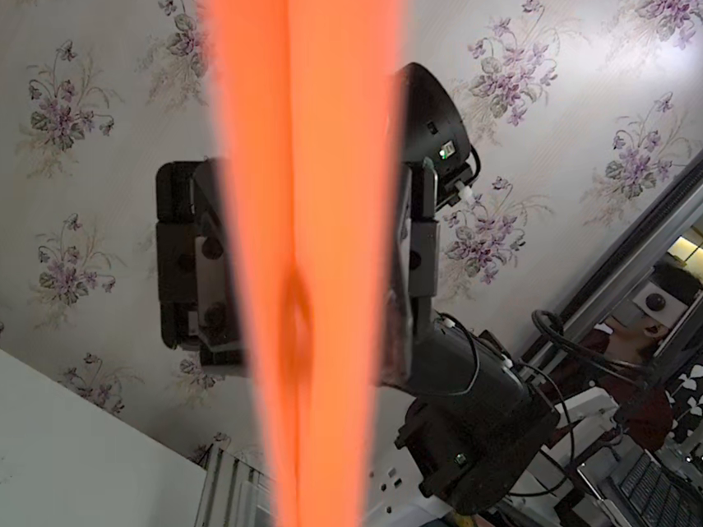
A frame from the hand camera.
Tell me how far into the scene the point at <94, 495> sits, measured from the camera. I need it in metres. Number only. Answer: 0.666
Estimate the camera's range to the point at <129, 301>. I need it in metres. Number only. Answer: 0.785
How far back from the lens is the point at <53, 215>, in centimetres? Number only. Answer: 73.2
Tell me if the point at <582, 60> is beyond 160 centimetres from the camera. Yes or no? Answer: no
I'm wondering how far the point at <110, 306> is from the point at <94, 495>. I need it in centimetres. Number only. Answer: 24.3
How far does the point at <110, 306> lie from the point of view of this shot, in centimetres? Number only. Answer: 78.5
